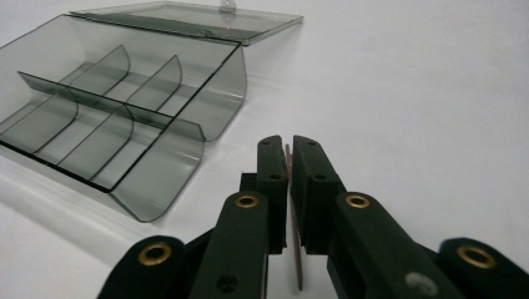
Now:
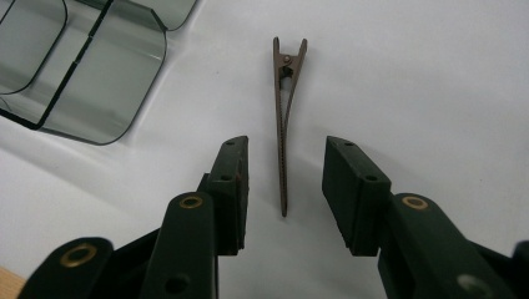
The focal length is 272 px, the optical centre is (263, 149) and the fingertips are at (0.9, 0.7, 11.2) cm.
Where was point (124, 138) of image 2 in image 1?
[158, 221]
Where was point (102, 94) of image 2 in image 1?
[148, 186]
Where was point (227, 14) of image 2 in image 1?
[250, 132]
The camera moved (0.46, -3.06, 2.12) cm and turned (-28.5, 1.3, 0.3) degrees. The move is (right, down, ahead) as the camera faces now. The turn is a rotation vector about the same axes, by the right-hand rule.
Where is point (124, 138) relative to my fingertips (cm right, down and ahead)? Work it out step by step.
Match in image 1: (158, 221)
Lens distortion: small
Without the rotation = (158, 221) rotated by (28.5, -1.3, -0.3) degrees = (151, 83)
Parallax in y = 83 - 138 = -55 px
Pixels from centre = 83 - 149 = -66 px
Depth = (focal length * move down - pixels from centre * move ahead) / parallax = (272 * (-3.06) - (-66) * 2.12) / (-55) = (-832.32 - (-139.92)) / (-55) = -692.4 / (-55) = 12.6 cm
Right of the camera = (x - centre x) * depth / focal length = (124 - 263) * 12.6 / 272 = -6.4 cm
Down from the camera = (y - centre y) * depth / focal length = (138 - 149) * 12.6 / 272 = -0.5 cm
From the fingertips = (right, down, depth) - fingertips = (-6.4, -0.5, 12.6) - (0.9, 0.7, 11.2) = (-7.3, -1.2, 1.4) cm
Between the fingers? no
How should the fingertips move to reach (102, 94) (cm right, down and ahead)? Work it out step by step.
Match in image 1: (148, 186)
Lens distortion: small
Without the rotation = (148, 186) rotated by (28.5, -1.3, -0.3) degrees = (133, 46)
Parallax in y = 46 - 94 = -48 px
Pixels from centre = 46 - 149 = -103 px
Depth = (focal length * move down - pixels from centre * move ahead) / parallax = (272 * (-3.06) - (-103) * 2.12) / (-48) = (-832.32 - (-218.36)) / (-48) = -613.96 / (-48) = 12.8 cm
Right of the camera = (x - centre x) * depth / focal length = (102 - 263) * 12.8 / 272 = -7.6 cm
Down from the camera = (y - centre y) * depth / focal length = (94 - 149) * 12.8 / 272 = -2.6 cm
From the fingertips = (right, down, depth) - fingertips = (-7.6, -2.6, 12.8) - (0.9, 0.7, 11.2) = (-8.5, -3.3, 1.6) cm
Between the fingers? no
